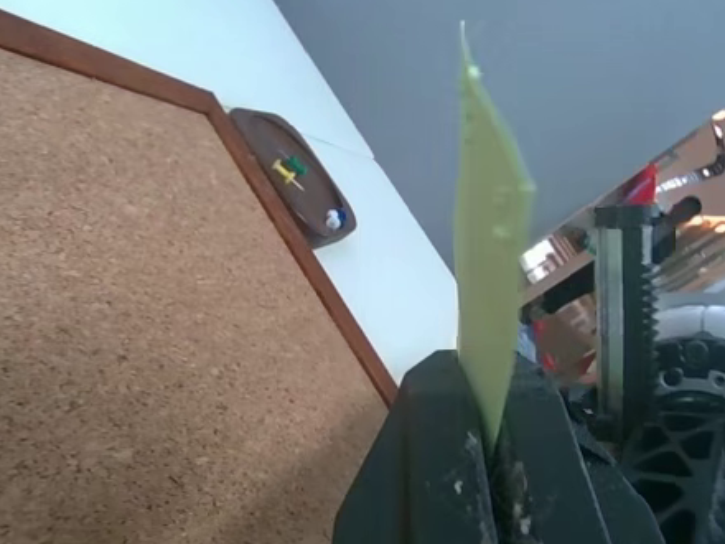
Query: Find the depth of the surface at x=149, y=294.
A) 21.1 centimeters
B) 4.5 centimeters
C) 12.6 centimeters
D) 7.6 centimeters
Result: A) 21.1 centimeters
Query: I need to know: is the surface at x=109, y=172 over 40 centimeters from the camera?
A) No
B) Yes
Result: A) No
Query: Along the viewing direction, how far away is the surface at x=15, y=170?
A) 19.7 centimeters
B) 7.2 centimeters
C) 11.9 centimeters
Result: A) 19.7 centimeters
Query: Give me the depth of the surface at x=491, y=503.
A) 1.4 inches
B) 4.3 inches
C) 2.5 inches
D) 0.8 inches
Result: C) 2.5 inches
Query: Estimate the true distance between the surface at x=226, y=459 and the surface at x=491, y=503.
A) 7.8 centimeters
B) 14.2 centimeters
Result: B) 14.2 centimeters
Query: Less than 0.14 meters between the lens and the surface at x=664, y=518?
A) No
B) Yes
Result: B) Yes
